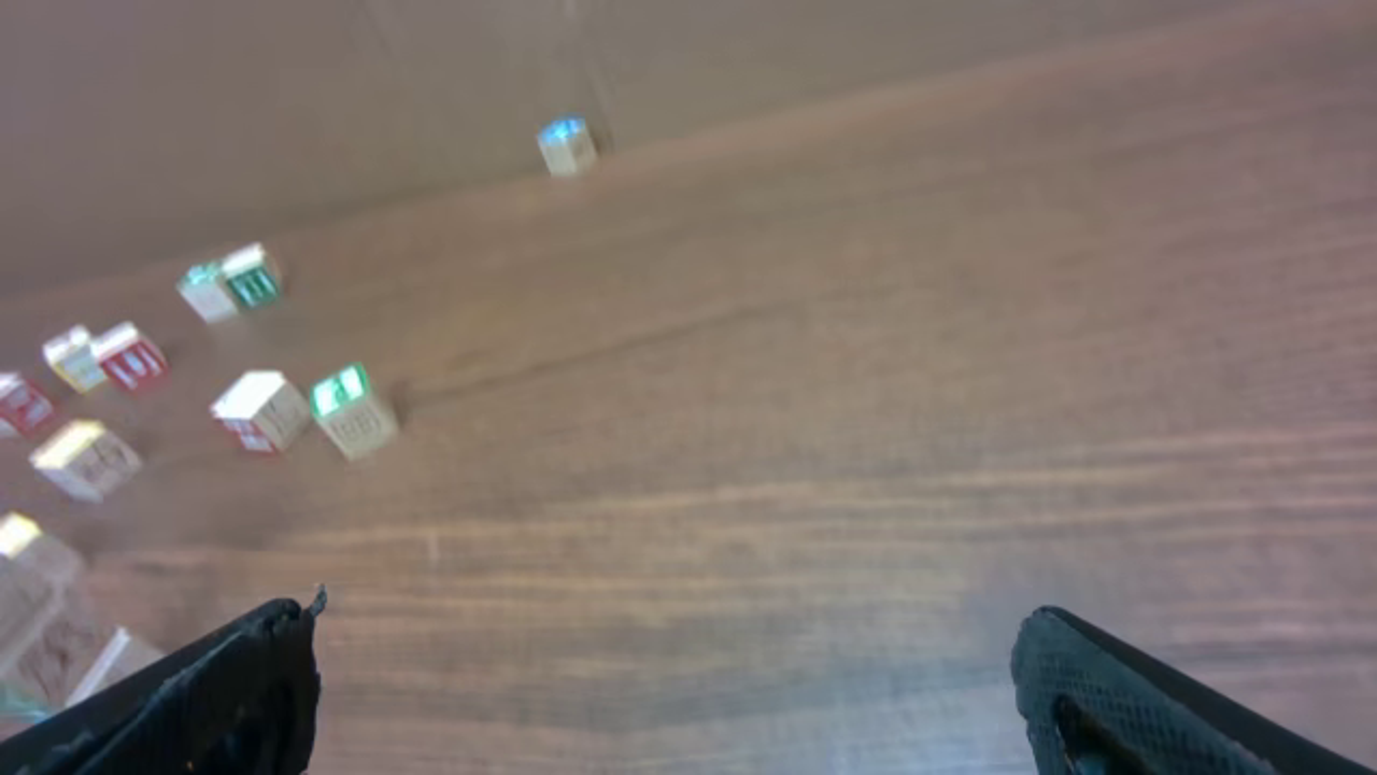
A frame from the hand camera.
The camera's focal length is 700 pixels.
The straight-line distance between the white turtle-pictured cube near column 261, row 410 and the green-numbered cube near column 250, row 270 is 21.2 centimetres.
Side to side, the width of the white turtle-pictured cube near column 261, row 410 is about 4.5 centimetres.
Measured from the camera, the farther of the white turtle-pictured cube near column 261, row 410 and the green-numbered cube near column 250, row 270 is the green-numbered cube.
